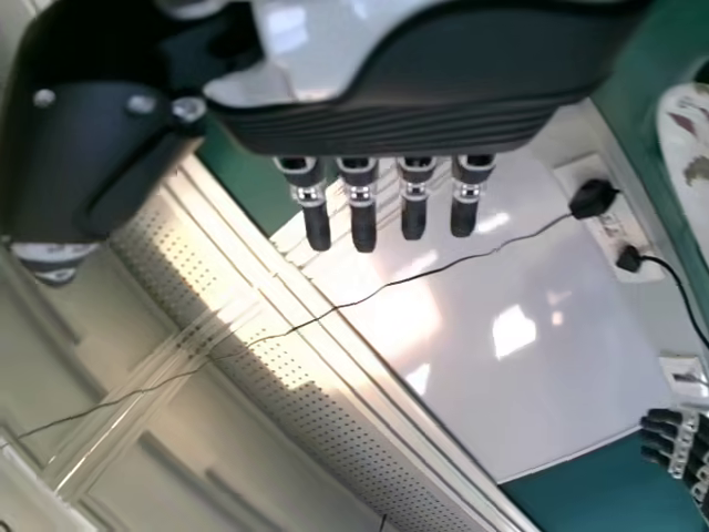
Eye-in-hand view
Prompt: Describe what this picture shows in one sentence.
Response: A black and white robot hand with dark fingertips hangs over a tilted view of a glossy pale panel, green surfaces, a perforated strip and a wall socket with black plugs and a thin dark cable, with part of another robotic hand at the right edge.

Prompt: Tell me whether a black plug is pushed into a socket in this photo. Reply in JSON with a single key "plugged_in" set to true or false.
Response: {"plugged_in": true}

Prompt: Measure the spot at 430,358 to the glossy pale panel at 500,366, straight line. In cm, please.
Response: 13.6 centimetres.

